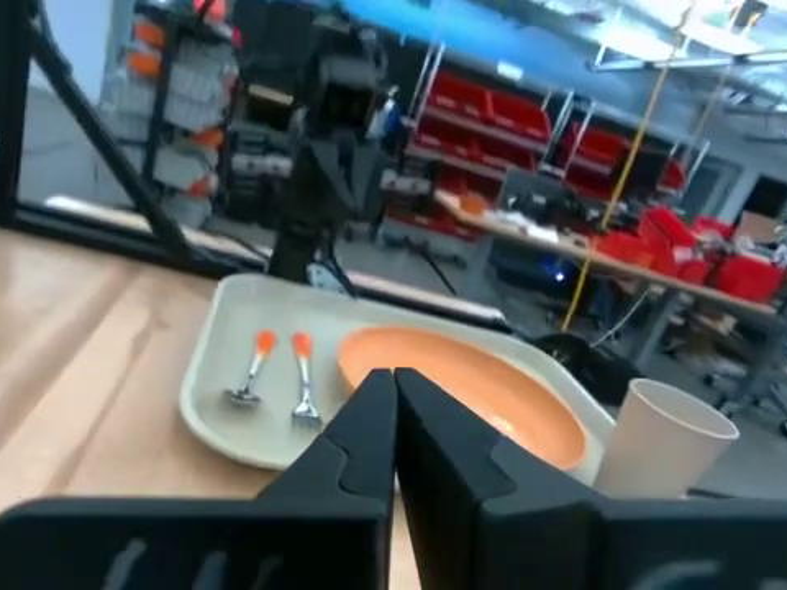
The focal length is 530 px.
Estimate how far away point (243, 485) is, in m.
0.353
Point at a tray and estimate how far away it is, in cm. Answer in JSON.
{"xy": [258, 302], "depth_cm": 62.6}
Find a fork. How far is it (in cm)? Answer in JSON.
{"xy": [305, 412], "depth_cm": 44.6}
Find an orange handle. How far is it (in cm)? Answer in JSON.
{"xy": [300, 341], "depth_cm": 56.1}
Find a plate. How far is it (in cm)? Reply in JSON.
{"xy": [491, 385], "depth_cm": 57.7}
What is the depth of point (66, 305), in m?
0.499
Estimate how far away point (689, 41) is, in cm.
431.3
